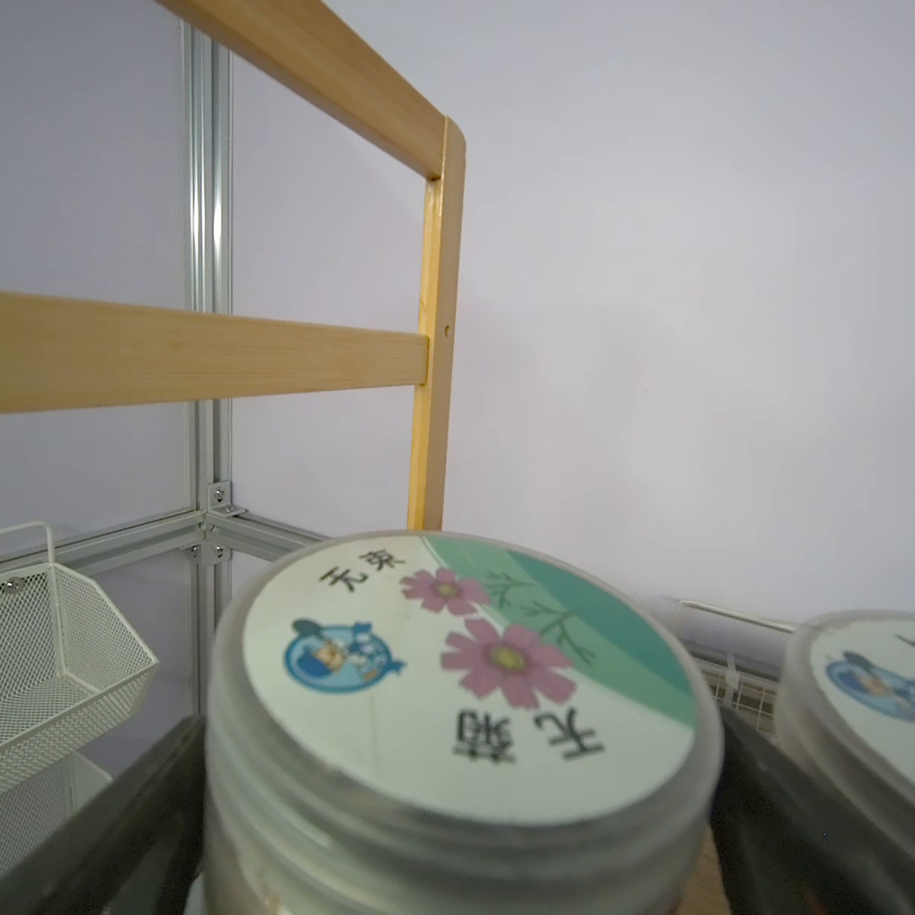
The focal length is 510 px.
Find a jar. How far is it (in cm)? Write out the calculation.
Pixel: (464, 726)
Edge pixels: (209, 723), (719, 723)
Span in the image = 719 - 209 = 510 px
Real span ≈ 7.5 cm
Depth = focal length * real span / span in the image = 510 * 7.5 / 510 = 7.5 cm
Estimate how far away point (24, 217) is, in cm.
40.9
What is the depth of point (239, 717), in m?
0.070
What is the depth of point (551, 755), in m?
0.068
